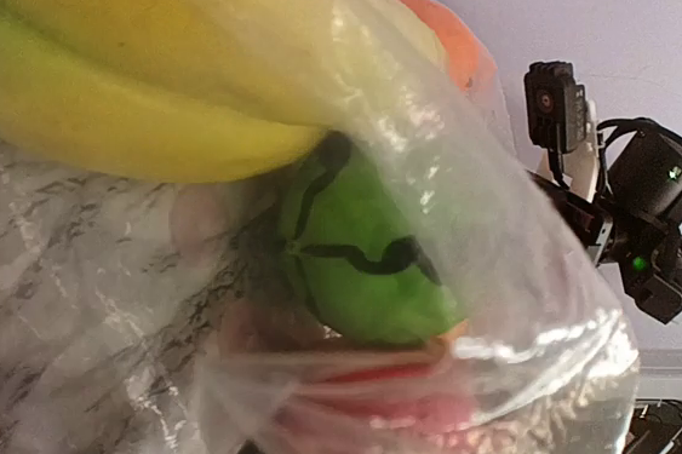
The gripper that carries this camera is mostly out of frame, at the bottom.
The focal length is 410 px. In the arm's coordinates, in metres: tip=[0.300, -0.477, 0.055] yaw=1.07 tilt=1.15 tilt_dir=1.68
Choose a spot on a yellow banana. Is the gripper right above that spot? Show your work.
Yellow banana: at (73, 110)
Going straight down, the gripper lands at: (325, 451)
Error right in the picture ~ -0.056 m
Error up in the picture ~ 0.074 m
Picture right, in the arm's axes = (cos(yaw), sin(yaw)) = (cos(1.07), sin(1.07)) = (0.480, 0.877)
Picture up, in the arm's axes = (-sin(yaw), cos(yaw)) = (-0.877, 0.480)
Move = error right * picture right + error up * picture up = -0.056 * (0.480, 0.877) + 0.074 * (-0.877, 0.480) = (-0.092, -0.014) m
Goal = tip + move = (0.300, -0.477) + (-0.092, -0.014) = (0.208, -0.491) m
Distance to move = sqrt((-0.092)**2 + (-0.014)**2) = 0.093 m
Lined up (within 0.02 m)? 0.093 >= 0.02, so no
